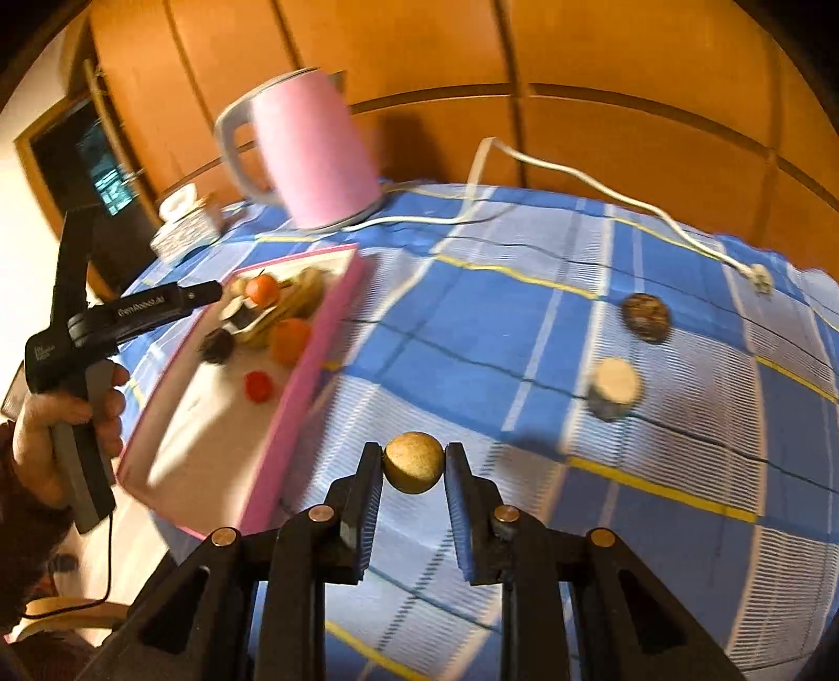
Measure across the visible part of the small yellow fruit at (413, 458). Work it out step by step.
Physical size ≈ 2.3 cm
Endpoints: (413, 431), (413, 493)
Size in pixels = 493 - 431 = 62 px
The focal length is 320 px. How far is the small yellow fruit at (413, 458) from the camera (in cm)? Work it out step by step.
Distance = focal length × physical size / size in pixels = 320 × 2.3 / 62 = 11.9 cm
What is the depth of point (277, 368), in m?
0.262
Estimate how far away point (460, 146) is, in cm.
41.1
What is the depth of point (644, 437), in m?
0.167
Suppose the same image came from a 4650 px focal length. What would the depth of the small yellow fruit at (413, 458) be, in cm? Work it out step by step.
Distance = focal length × physical size / size in pixels = 4650 × 2.3 / 62 = 172.5 cm
